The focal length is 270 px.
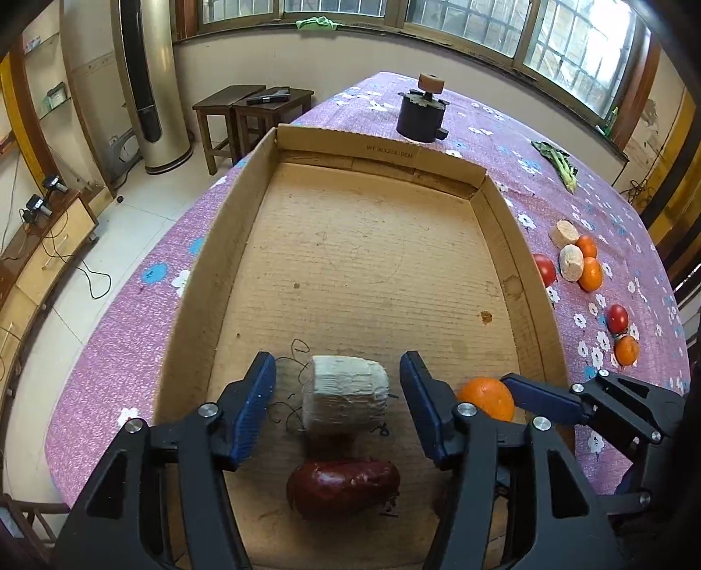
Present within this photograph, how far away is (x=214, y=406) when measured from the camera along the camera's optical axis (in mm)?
76

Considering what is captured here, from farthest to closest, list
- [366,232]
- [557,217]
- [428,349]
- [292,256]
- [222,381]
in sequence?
1. [557,217]
2. [366,232]
3. [292,256]
4. [428,349]
5. [222,381]

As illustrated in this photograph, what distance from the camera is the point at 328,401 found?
3.64 inches

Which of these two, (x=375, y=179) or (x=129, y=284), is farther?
(x=375, y=179)

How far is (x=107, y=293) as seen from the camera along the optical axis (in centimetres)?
93.3

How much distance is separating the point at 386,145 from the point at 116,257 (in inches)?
57.09

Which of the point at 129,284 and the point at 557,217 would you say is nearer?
the point at 129,284

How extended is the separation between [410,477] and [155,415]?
4.71 inches

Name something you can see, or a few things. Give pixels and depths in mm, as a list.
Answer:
- pale ridged chunk (346,397): 94 mm
- shallow cardboard box (246,246): 169 mm
- dark pot (422,115): 277 mm
- orange (489,397): 110 mm
- dark red date (344,487): 81 mm

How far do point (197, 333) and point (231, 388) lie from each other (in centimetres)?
3.9

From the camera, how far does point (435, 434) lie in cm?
7.0

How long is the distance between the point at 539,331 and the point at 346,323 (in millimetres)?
131

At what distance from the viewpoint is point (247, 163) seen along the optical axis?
0.160 m

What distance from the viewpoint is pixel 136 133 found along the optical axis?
3.820 ft

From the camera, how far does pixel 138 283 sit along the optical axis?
0.152m

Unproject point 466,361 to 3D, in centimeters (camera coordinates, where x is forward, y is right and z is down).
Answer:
(14.6, 7.8, 4.5)

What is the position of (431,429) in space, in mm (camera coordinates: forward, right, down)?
(73, 30, 45)

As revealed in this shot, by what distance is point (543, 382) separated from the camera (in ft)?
0.417
